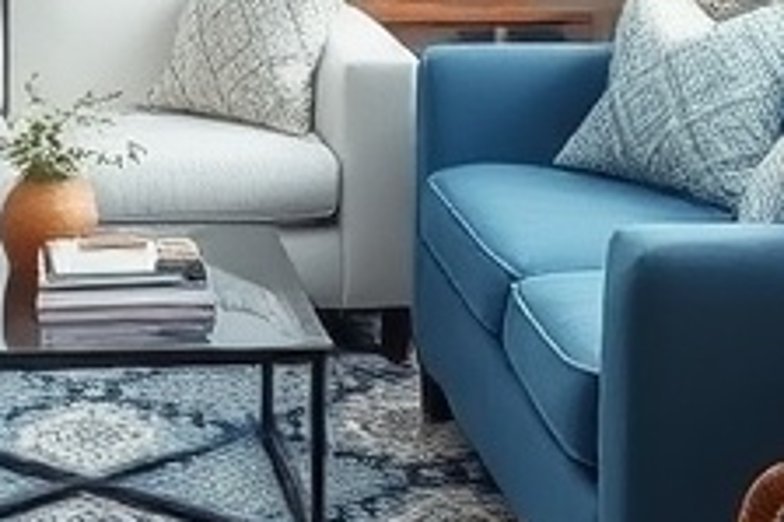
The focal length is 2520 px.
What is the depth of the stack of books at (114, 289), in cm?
360.5
